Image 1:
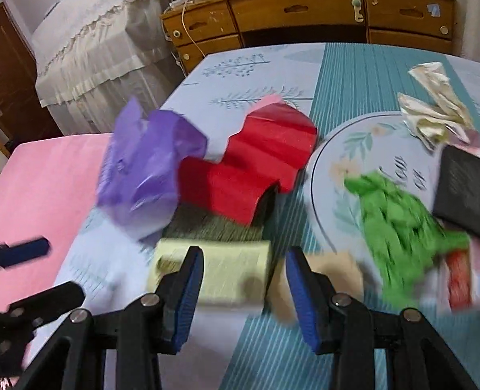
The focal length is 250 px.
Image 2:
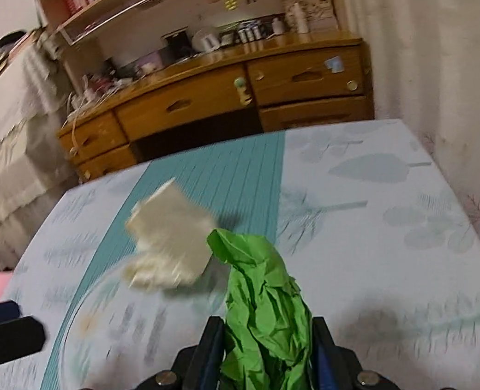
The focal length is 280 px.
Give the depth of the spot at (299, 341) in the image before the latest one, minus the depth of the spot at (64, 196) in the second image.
-0.374 m.
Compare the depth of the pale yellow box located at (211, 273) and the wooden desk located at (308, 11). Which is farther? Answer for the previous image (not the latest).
The wooden desk.
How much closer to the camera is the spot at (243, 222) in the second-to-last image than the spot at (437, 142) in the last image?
0.162 m.
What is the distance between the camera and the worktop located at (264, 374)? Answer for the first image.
0.133 m.
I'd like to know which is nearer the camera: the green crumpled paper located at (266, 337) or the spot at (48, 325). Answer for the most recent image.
The green crumpled paper located at (266, 337).
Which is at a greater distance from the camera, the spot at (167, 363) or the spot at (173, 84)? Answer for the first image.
The spot at (173, 84).
